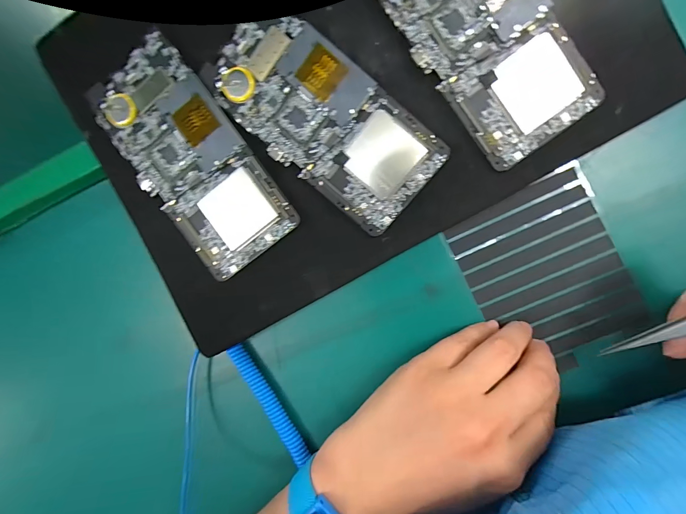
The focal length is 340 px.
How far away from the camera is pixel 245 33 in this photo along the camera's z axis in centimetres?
21.0

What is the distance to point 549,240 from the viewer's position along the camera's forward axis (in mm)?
222

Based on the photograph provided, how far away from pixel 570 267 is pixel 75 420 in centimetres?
93.8

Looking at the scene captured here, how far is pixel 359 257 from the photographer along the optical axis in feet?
0.751

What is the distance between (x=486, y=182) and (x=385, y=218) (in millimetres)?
68

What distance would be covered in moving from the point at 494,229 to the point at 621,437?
129 millimetres

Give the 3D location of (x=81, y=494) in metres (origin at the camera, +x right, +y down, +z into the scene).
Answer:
(-0.570, 0.518, 0.733)

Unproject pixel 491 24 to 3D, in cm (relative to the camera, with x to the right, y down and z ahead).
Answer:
(8.6, -13.5, 19.5)

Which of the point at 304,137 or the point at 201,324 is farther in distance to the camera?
the point at 201,324

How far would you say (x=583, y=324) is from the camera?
0.217 meters

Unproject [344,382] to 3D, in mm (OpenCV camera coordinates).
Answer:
(1, 90, 241)

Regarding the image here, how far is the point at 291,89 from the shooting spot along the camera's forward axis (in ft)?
0.697

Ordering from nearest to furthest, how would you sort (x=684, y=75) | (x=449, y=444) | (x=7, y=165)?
1. (x=449, y=444)
2. (x=684, y=75)
3. (x=7, y=165)

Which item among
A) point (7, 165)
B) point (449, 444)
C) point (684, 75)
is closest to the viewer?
point (449, 444)

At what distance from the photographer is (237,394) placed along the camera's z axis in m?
0.276

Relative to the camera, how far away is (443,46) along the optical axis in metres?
0.201

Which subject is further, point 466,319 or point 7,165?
point 7,165

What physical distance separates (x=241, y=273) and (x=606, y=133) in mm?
248

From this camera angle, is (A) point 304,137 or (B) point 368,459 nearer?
(B) point 368,459

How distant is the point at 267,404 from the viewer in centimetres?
23.9

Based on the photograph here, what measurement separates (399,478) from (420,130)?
0.644ft

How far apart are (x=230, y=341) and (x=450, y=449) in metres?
0.161

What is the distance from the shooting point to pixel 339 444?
0.194 m
